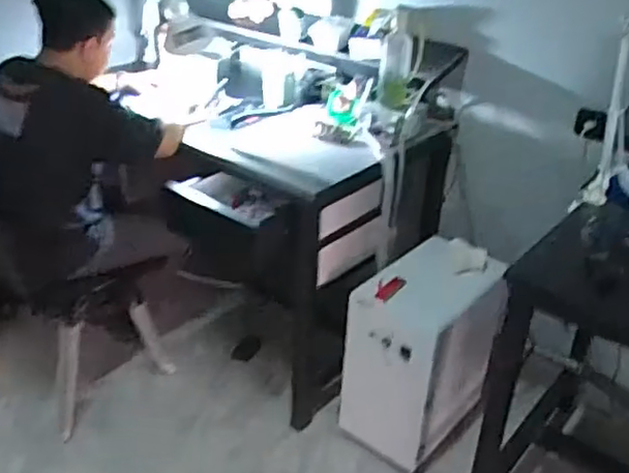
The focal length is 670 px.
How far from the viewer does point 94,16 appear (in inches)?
71.13

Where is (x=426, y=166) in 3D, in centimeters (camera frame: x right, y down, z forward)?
(35.9, -22.5, 213.0)

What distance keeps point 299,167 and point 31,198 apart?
0.711 meters

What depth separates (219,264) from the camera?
2.245 metres

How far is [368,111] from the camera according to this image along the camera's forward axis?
1878 mm

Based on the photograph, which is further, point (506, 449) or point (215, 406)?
point (215, 406)

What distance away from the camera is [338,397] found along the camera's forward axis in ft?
6.225

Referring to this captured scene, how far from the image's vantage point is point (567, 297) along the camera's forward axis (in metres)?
1.400

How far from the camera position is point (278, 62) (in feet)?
7.408

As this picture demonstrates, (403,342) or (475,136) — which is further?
(475,136)

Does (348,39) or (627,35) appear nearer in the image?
(627,35)

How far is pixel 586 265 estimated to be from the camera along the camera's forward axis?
1.354 m

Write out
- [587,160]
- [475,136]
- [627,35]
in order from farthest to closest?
[475,136], [587,160], [627,35]

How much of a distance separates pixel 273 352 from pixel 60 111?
102.0 cm

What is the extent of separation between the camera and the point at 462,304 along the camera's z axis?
1677 millimetres

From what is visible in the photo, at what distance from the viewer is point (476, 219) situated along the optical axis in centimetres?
216.5

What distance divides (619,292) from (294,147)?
3.111 feet

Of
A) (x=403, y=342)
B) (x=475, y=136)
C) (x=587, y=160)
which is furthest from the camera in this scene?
(x=475, y=136)

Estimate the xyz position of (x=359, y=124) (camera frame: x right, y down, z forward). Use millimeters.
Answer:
(128, -318, 1893)

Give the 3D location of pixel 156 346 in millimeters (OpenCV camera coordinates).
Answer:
(-507, 352, 2136)

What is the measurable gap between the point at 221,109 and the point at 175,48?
0.727 ft

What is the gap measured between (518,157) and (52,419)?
1.620 m

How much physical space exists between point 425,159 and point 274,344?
31.55 inches
